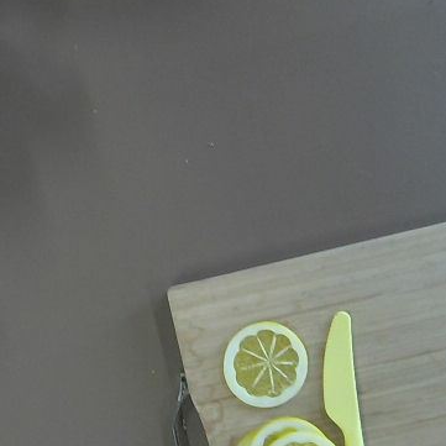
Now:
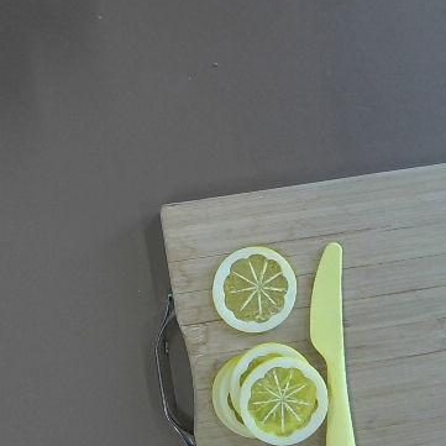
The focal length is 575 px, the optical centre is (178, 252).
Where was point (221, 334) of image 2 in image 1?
[236, 410]
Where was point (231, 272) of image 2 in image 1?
[241, 349]
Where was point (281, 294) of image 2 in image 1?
[292, 367]
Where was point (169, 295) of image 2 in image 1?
[182, 376]
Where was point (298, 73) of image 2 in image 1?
[293, 142]
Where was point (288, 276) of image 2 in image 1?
[298, 348]
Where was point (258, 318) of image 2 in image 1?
[271, 392]
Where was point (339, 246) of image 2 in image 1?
[347, 315]
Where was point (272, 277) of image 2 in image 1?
[282, 351]
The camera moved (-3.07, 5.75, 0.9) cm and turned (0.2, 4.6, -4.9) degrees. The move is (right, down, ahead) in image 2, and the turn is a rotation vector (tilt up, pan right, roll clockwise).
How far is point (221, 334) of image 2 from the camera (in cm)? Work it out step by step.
Match in image 1: (236, 410)
Lens distortion: small
With the camera's turn undone = (236, 410) rotated by (-0.2, -4.6, 4.9) degrees = (176, 414)
Disparity in y = 414 - 334 = 80 px
Pixels from centre = 414 - 252 = 162 px
Depth = (focal length * move down - pixels from centre * move ahead) / disparity = (575 * 5.75 - 162 * 0.9) / 80 = (3306.25 - 145.8) / 80 = 3160.45 / 80 = 39.5 cm
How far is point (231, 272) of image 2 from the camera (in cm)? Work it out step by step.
Match in image 1: (241, 349)
Lens distortion: small
With the camera's turn undone = (241, 349) rotated by (-0.2, -4.6, 4.9) degrees = (186, 354)
Disparity in y = 354 - 272 = 82 px
Pixels from centre = 354 - 252 = 102 px
Depth = (focal length * move down - pixels from centre * move ahead) / disparity = (575 * 5.75 - 102 * 0.9) / 82 = (3306.25 - 91.8) / 82 = 3214.45 / 82 = 39.2 cm
